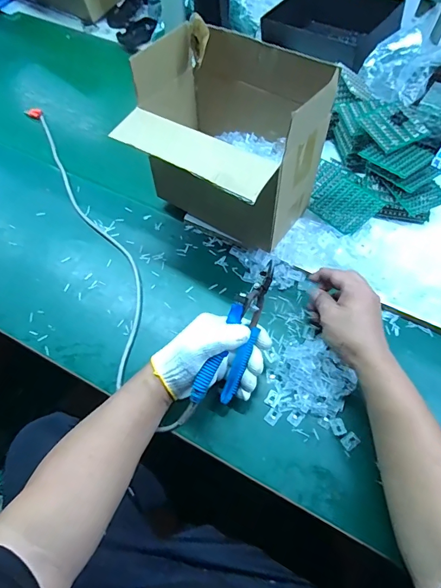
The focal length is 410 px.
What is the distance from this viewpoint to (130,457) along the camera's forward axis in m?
0.458

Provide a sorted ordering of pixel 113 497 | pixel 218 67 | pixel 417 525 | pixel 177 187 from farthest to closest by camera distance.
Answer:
1. pixel 177 187
2. pixel 218 67
3. pixel 113 497
4. pixel 417 525

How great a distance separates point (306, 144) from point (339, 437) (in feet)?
1.231

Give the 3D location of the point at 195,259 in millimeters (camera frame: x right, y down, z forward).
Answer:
(-40, -55, 652)

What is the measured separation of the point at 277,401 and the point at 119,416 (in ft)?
0.664

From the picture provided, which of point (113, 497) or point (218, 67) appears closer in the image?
point (113, 497)

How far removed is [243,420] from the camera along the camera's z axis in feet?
1.726

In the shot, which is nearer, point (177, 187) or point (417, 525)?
point (417, 525)

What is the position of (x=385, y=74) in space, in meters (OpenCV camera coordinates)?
(0.277, -0.367, 0.684)

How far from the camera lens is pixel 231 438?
51.7 cm

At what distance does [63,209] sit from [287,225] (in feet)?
1.258

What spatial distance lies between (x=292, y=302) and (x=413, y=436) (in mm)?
247

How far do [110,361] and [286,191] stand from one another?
332 millimetres

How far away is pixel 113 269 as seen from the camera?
646 millimetres

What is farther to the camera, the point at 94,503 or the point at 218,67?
the point at 218,67

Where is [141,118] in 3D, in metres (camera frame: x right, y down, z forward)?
(-0.106, -0.236, 0.552)

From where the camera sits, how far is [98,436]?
44.2 cm

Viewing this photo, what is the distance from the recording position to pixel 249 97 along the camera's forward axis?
605 mm

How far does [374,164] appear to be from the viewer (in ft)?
2.141

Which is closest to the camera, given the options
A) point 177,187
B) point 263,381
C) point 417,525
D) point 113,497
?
point 417,525

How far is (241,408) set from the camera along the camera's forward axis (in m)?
0.532

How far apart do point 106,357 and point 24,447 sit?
0.664 ft

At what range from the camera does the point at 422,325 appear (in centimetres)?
58.0
